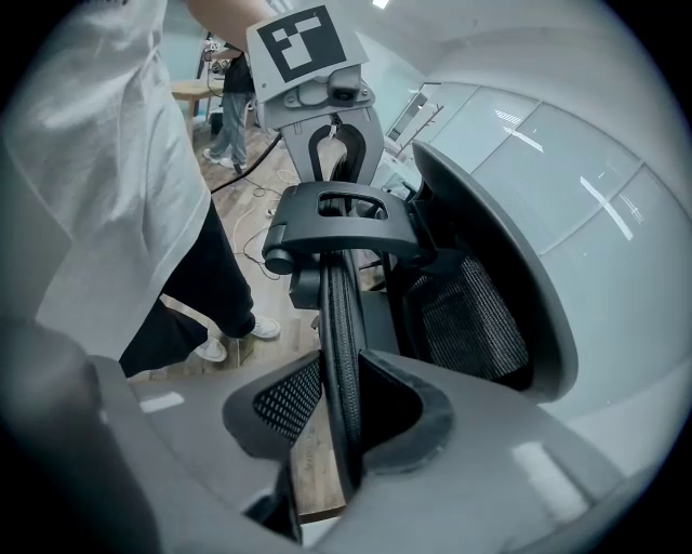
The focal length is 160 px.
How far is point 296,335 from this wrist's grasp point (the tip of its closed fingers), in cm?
100.7

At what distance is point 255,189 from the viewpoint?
142.8 cm

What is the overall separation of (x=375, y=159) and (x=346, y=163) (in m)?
0.040

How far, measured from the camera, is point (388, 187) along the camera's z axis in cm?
157.3

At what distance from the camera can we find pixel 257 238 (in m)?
1.194

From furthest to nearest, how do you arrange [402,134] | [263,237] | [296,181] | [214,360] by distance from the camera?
[402,134] > [296,181] > [263,237] > [214,360]

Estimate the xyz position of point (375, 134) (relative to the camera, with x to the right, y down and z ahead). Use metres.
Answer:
(0.032, -0.149, 0.141)

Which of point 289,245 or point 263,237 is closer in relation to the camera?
point 289,245

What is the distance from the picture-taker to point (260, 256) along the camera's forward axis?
44.74 inches

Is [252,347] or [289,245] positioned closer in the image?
[289,245]

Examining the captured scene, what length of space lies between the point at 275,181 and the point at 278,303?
4.647 feet

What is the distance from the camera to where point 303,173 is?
6.23 inches

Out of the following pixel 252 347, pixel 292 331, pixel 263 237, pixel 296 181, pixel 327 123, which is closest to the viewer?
pixel 327 123

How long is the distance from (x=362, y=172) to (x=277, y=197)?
1665 mm

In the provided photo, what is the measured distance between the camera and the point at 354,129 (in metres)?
0.140

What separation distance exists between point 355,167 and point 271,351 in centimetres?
103.2

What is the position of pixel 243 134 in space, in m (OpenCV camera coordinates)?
(-1.002, -1.380, 1.160)

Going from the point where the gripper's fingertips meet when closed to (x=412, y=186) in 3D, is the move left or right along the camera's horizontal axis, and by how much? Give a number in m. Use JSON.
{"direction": "right", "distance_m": 0.619}

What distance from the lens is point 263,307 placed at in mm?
986

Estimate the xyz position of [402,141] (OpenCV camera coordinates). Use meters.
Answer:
(1.116, -2.618, 2.591)

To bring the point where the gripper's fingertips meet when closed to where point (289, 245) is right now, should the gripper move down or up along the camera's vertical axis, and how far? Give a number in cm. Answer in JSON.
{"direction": "up", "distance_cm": 7.3}

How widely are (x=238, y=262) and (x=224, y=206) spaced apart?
23.79 inches

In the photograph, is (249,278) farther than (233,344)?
Yes

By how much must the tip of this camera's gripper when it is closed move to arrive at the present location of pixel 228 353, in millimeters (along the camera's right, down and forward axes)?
(-658, 393, 657)

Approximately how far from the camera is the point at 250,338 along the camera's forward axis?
86.1 centimetres

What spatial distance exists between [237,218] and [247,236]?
8.69 inches

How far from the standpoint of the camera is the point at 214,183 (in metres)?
1.224
